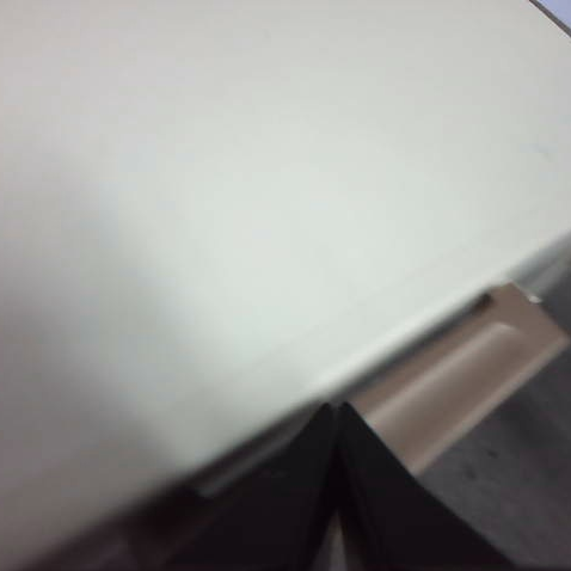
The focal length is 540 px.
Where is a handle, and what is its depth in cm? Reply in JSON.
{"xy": [473, 376], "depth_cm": 15.0}
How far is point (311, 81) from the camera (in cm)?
18.4
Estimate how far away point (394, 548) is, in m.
0.07
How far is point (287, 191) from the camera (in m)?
0.15
